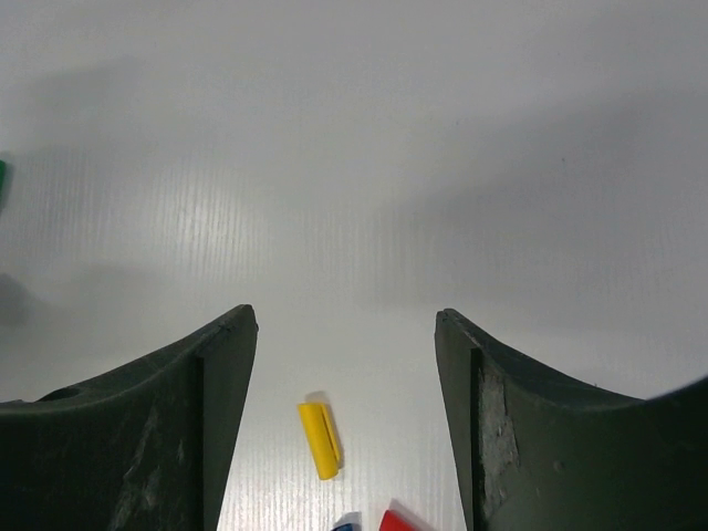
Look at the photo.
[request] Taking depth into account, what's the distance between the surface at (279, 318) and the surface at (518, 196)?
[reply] 15.2 centimetres
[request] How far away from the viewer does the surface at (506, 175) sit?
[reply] 24.0 centimetres
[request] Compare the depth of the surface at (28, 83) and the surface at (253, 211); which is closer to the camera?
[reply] the surface at (253, 211)
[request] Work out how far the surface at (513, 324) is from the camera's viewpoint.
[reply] 23.0 centimetres
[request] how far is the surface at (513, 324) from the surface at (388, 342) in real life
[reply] 6.8 centimetres
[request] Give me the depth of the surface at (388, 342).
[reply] 24.2 centimetres
